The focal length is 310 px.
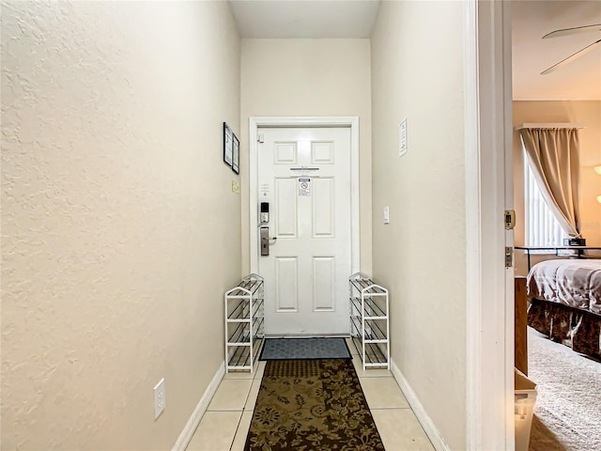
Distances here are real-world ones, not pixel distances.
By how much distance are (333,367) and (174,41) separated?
218 cm

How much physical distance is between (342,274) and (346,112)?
1.51 m

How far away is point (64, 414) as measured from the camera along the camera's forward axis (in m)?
0.73

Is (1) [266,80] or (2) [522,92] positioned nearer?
(1) [266,80]

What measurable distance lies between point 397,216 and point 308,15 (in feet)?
6.01

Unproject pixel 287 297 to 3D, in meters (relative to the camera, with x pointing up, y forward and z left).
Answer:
(-0.68, 2.96, 0.12)

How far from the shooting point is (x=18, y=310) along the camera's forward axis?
62cm

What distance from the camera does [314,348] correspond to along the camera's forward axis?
2646 mm

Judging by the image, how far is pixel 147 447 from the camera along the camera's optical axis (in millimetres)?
1107

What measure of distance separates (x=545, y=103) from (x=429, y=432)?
4971mm

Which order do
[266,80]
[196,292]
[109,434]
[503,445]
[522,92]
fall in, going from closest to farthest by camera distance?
[109,434] < [503,445] < [196,292] < [266,80] < [522,92]

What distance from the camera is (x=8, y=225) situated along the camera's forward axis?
0.60m

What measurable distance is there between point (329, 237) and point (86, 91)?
2.35 metres

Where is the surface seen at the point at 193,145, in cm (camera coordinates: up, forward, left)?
(42, 164, 56)

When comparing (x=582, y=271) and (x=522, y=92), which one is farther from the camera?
(x=522, y=92)

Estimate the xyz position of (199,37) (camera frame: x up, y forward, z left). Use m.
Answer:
(1.05, 1.75, 0.56)

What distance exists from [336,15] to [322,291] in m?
2.39

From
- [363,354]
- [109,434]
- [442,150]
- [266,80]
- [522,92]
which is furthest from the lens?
[522,92]

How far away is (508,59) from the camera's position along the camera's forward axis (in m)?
1.09

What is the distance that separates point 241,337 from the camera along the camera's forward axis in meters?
2.62

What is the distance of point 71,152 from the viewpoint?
2.52 ft

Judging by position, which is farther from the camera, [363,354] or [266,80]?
[266,80]

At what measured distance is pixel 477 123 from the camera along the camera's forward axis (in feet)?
3.59
